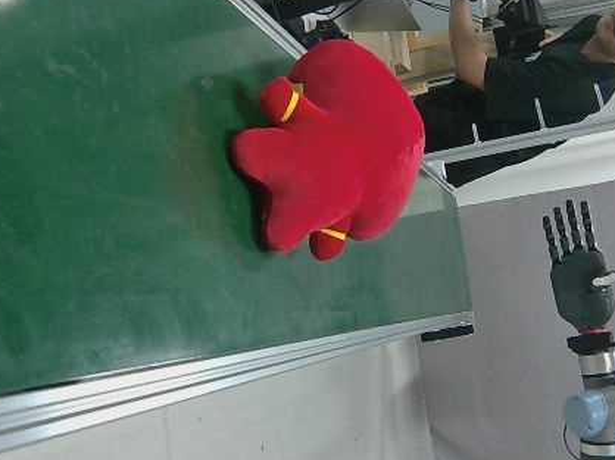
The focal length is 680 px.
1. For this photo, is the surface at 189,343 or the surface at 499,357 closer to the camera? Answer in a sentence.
The closer one is the surface at 189,343.
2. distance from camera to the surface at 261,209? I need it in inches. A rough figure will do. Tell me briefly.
19 inches from the camera.
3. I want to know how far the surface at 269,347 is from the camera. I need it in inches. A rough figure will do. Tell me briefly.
Looks like 18 inches.
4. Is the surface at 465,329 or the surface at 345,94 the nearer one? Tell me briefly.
Should be the surface at 345,94.
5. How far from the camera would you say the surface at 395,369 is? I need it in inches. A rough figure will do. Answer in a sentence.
The surface at 395,369 sits about 61 inches away.
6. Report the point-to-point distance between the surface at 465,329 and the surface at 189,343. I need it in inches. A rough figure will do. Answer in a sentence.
That's roughly 48 inches.
